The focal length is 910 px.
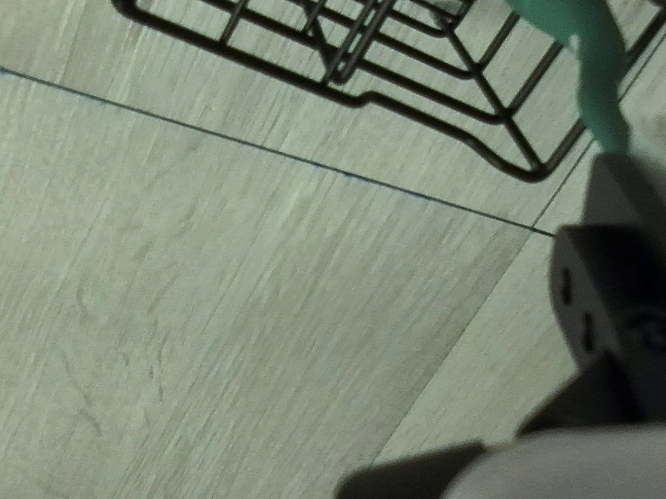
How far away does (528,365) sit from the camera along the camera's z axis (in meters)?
0.441

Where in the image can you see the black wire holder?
(348, 65)

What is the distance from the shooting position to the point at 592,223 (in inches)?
6.23

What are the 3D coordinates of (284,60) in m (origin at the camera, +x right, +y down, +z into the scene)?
(-0.017, -0.066, 0.320)

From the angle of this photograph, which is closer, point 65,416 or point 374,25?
point 374,25

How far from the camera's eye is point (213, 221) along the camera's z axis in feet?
1.173

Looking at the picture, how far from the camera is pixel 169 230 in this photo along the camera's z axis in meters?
0.356

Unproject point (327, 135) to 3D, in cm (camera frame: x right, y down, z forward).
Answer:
(-0.2, -4.3, 34.2)

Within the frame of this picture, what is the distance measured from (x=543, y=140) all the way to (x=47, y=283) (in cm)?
20.3

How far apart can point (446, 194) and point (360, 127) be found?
0.163ft

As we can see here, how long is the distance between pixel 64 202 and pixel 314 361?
13.6 cm

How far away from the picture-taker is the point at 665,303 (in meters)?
0.125

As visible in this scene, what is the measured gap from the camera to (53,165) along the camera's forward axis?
1.080 feet

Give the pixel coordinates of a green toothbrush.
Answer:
(583, 23)

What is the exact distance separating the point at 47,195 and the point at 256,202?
78mm

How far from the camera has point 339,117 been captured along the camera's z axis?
0.337m

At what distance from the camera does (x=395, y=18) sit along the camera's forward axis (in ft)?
0.993

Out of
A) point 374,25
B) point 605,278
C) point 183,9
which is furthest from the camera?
point 183,9

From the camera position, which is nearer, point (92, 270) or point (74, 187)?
point (74, 187)
